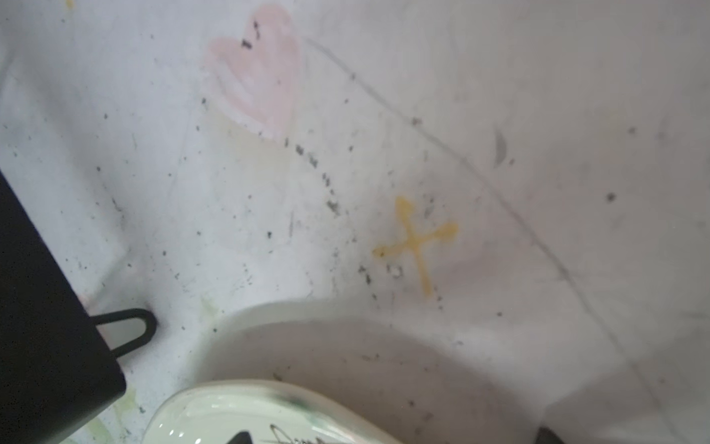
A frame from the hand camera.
### Camera-wise, the spot at pixel (708,321) or the spot at pixel (220,9), which is closer?
(A) the spot at pixel (220,9) (B) the spot at pixel (708,321)
B

### What is the direct line distance between the spot at pixel (220,9) and the spot at pixel (708,321)?
(A) 14 cm (B) 7 cm
A

### I want to know how far the spot at pixel (681,386) is from the camera.
(A) 7 cm (B) 11 cm
A

### How far back from the lens is the spot at pixel (489,272)?
(A) 21 cm (B) 8 cm (C) 34 cm (D) 13 cm
B

